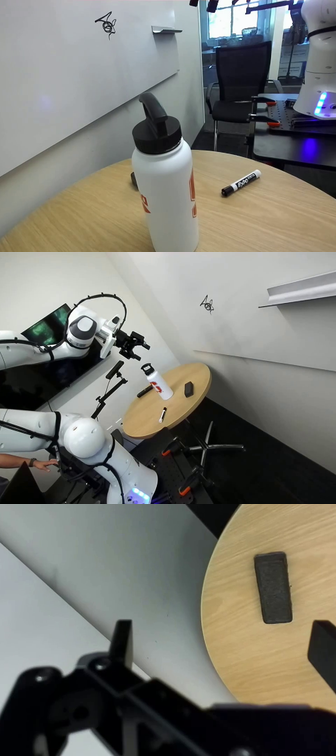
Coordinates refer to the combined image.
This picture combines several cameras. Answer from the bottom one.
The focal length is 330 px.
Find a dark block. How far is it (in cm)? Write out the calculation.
Position in the image: (273, 587)
Opposite edges: (258, 590), (290, 586)
Size in pixels = √((290 - 258)² + (590 - 586)²) = 32 px
Real size ≈ 5.1 cm
Distance = focal length · real size / size in pixels = 330 · 5.1 / 32 = 52.6 cm
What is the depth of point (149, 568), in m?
0.850
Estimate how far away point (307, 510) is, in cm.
50.0
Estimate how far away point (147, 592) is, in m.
0.780
